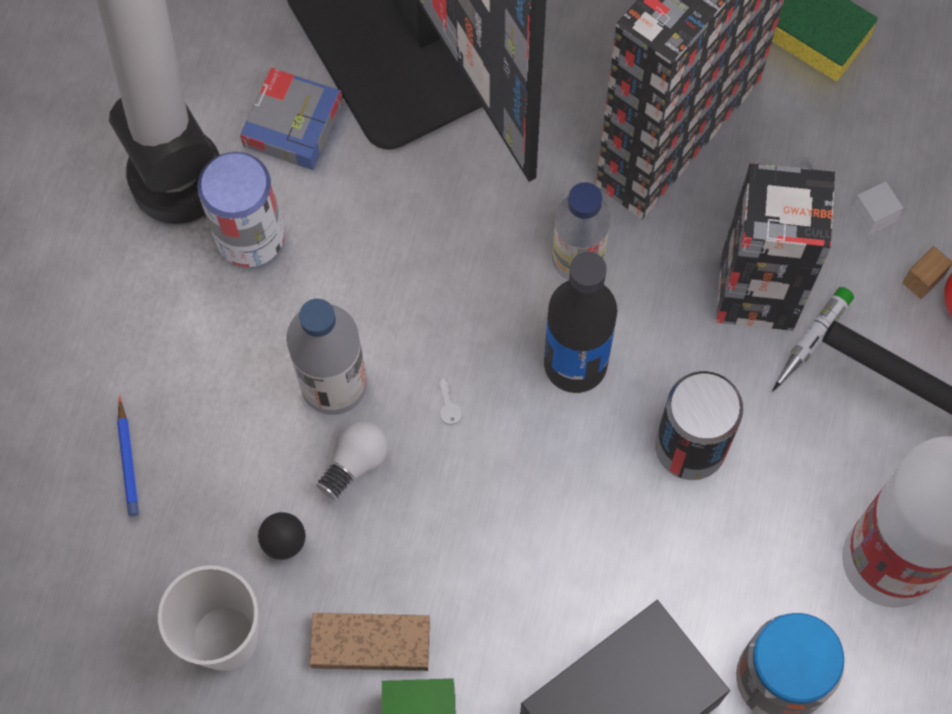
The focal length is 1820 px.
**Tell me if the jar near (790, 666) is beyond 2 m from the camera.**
Nope

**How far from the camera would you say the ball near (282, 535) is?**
~1.61 m

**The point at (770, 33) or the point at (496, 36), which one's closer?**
The point at (496, 36)

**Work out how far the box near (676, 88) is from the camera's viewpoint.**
~1.53 m

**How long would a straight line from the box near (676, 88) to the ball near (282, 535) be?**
~0.52 m

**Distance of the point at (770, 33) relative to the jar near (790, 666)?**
~0.59 m

